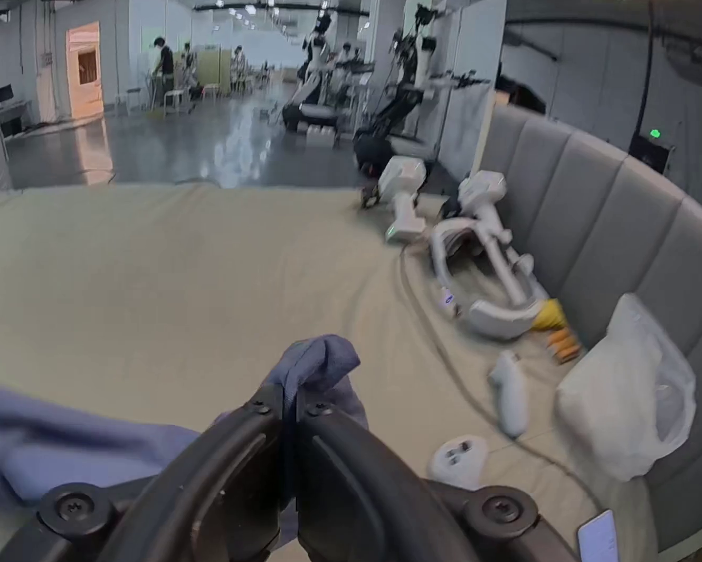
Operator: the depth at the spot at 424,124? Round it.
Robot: 340 centimeters
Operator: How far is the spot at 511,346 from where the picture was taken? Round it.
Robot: 49 centimeters
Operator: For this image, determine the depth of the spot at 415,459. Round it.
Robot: 32 centimeters
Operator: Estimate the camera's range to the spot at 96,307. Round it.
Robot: 37 centimeters
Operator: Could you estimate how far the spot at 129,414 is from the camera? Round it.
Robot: 27 centimeters
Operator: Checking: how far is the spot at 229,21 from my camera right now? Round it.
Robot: 434 centimeters
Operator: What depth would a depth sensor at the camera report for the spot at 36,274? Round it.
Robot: 37 centimeters
